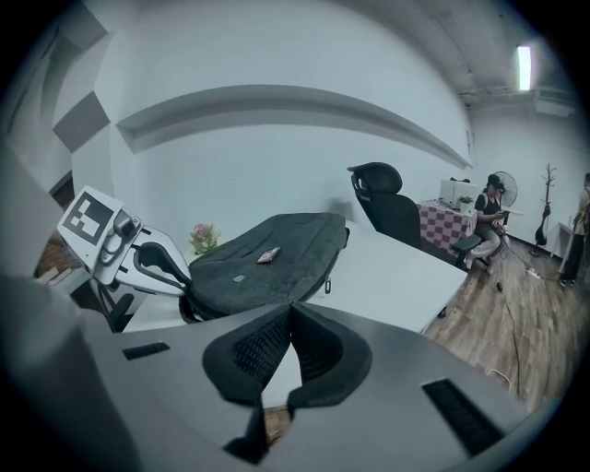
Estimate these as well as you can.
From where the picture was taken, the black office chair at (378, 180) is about 54.5 centimetres away.
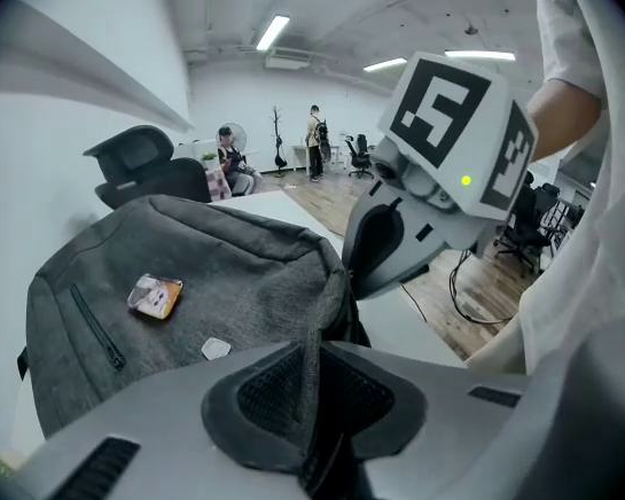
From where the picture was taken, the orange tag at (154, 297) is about 13.9 centimetres away.
